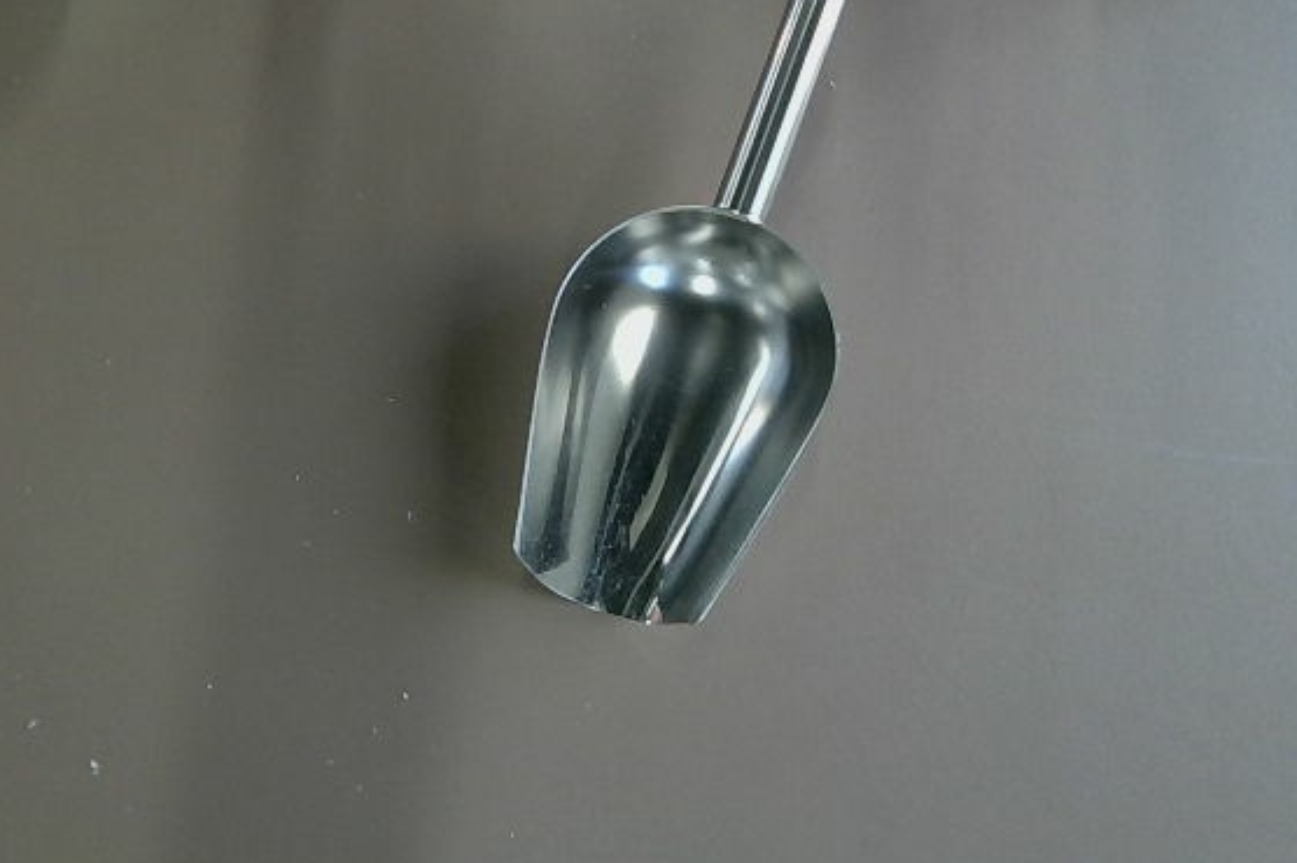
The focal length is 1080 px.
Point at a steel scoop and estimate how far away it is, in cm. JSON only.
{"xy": [689, 355], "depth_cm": 37.6}
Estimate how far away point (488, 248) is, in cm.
40.2
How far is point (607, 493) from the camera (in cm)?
37.5
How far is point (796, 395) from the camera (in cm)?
36.4
